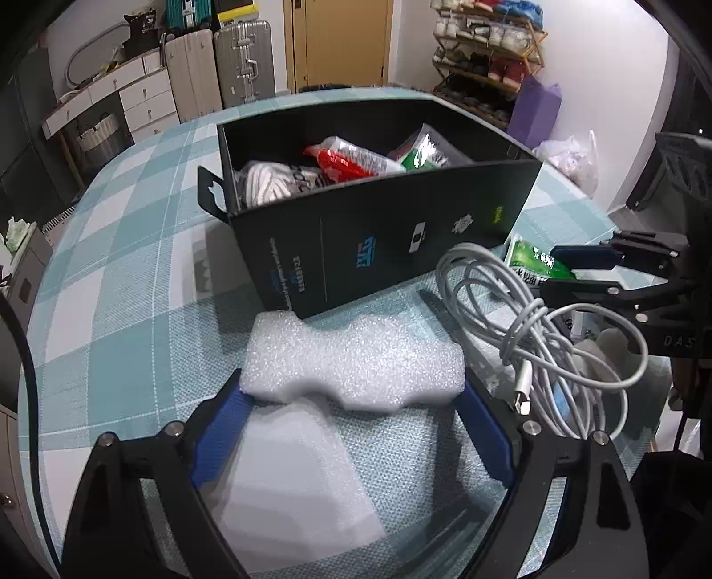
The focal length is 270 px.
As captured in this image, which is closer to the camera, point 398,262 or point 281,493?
point 281,493

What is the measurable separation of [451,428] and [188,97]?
193.3cm

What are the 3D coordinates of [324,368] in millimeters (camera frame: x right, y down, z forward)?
(-12, 28, 102)

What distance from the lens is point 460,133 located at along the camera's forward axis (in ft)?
0.574

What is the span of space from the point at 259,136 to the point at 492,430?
20.4 centimetres

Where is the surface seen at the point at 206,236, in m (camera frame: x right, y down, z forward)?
(-0.110, -0.044, 0.179)

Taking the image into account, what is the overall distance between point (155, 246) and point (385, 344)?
0.193 meters

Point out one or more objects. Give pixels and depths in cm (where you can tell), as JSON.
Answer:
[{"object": "black box", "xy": [401, 250], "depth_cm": 13.2}, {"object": "coiled white cable", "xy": [534, 330]}, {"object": "white foam block", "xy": [356, 361], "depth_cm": 10.4}]

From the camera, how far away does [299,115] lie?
6.16 inches

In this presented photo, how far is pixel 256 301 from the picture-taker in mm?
148

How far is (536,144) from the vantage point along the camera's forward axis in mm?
1014

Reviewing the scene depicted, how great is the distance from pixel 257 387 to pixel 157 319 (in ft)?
0.312

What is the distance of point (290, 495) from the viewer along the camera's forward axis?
9.1 cm

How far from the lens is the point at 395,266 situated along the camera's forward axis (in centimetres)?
14.2

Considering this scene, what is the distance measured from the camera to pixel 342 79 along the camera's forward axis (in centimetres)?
184.0

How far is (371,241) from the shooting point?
0.386ft

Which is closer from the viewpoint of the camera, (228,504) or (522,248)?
(228,504)

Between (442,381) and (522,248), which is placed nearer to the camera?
(442,381)
